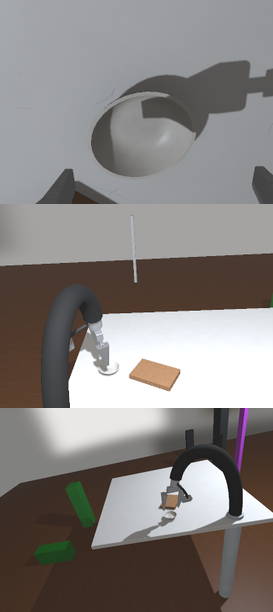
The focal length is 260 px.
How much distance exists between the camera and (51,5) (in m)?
0.17

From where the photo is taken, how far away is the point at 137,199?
11.08 inches

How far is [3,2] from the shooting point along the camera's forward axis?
6.45 inches

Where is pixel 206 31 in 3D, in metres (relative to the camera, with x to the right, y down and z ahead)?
(0.052, -0.053, 0.196)

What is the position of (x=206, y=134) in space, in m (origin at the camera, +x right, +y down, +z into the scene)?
(0.067, 0.031, 0.250)

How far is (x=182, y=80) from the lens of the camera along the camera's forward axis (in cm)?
21.5

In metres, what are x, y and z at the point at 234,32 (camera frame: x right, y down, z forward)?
(0.076, -0.054, 0.200)

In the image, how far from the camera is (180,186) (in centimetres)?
28.3

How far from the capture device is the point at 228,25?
0.644ft

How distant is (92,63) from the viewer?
0.19m

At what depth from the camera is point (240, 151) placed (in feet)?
0.89

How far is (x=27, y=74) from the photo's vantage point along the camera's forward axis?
0.19 m
